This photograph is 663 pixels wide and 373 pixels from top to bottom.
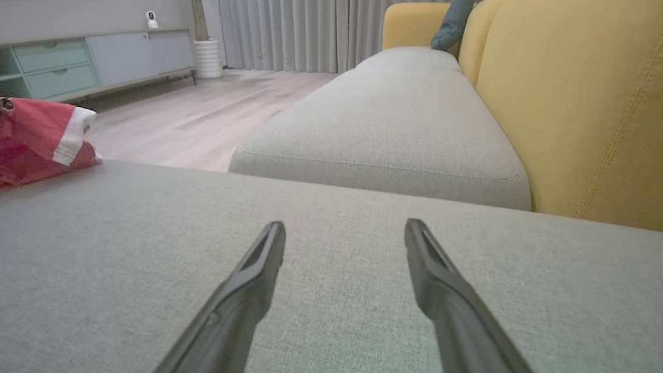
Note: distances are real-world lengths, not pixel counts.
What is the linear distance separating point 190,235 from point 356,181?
1.001ft

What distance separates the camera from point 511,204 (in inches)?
18.54

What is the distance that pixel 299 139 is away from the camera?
0.57 metres

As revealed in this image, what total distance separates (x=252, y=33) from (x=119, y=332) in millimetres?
4135

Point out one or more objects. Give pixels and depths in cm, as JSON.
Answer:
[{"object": "garment", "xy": [19, 142], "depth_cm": 37.5}, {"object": "pale green cabinet", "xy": [54, 65], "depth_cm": 183.7}]

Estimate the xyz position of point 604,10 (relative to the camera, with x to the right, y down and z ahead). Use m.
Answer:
(0.373, -0.243, 0.393)

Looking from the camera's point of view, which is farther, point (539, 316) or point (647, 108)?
point (647, 108)

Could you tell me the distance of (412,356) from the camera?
0.509ft

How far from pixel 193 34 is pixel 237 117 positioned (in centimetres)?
194.4

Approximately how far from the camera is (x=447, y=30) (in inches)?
80.88

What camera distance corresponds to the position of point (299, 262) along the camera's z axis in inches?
8.87

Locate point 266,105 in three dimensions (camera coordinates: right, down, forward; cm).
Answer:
(-47.9, -59.4, 226.4)

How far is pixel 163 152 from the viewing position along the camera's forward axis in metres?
1.47

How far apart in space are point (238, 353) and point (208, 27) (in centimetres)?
412.4

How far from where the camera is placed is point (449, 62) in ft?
5.37

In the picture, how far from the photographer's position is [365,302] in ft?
0.62

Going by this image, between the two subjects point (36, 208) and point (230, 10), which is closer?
point (36, 208)

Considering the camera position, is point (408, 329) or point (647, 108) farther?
point (647, 108)
